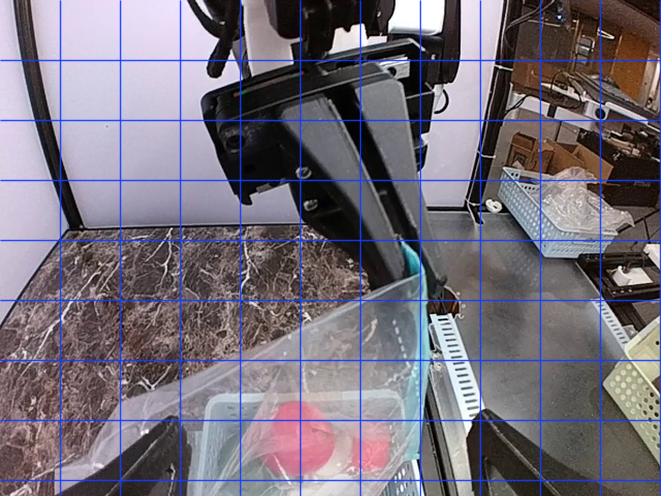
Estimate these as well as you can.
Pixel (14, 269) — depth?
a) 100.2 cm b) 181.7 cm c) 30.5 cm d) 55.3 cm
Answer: d) 55.3 cm
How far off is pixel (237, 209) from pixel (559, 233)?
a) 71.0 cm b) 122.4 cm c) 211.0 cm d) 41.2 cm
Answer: a) 71.0 cm
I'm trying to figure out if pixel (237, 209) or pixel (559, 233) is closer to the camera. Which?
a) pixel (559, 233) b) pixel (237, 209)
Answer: a) pixel (559, 233)
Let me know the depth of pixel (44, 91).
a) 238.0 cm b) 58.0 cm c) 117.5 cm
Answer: b) 58.0 cm
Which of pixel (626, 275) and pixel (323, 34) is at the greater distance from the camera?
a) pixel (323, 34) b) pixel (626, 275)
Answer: b) pixel (626, 275)
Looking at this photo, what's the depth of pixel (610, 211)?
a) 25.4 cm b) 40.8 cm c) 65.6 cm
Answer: c) 65.6 cm
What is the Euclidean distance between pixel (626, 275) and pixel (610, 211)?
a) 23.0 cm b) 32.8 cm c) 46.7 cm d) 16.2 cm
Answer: d) 16.2 cm
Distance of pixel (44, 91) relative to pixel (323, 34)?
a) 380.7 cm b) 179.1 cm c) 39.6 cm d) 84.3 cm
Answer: d) 84.3 cm
